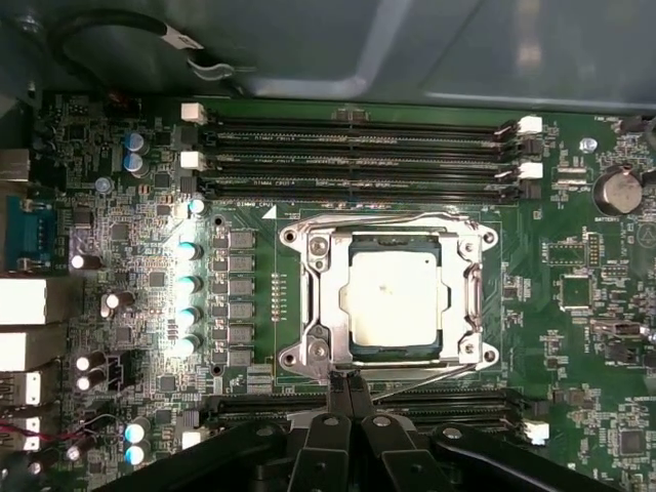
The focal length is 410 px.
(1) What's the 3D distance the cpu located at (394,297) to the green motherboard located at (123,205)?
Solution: The real-world distance between the cpu located at (394,297) and the green motherboard located at (123,205) is approximately 12.9 cm.
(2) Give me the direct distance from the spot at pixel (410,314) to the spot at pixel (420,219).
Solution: The distance from the spot at pixel (410,314) to the spot at pixel (420,219) is 4.5 cm.
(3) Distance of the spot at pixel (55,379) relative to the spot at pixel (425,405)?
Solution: The straight-line distance between the spot at pixel (425,405) and the spot at pixel (55,379) is 16.5 cm.
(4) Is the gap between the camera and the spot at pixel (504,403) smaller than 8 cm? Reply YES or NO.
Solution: NO
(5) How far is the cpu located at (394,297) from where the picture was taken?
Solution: From where the picture was taken, the cpu located at (394,297) is about 18.4 cm away.
